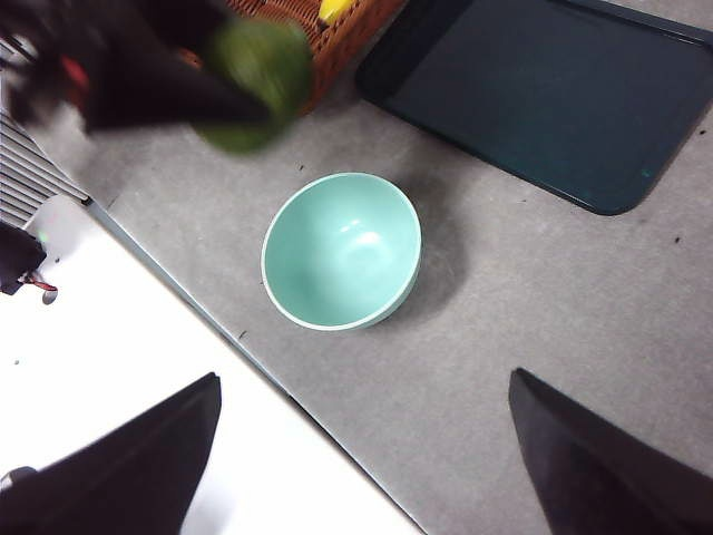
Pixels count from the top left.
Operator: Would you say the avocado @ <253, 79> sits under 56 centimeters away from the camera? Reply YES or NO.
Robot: YES
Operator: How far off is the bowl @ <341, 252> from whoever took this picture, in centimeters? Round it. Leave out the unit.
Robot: 41
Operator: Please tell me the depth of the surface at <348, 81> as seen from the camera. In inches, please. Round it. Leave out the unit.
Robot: 19
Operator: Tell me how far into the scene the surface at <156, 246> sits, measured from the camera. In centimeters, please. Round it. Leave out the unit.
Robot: 48
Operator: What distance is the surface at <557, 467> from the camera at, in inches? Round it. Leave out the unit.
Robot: 4
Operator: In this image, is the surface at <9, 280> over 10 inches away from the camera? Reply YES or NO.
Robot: YES
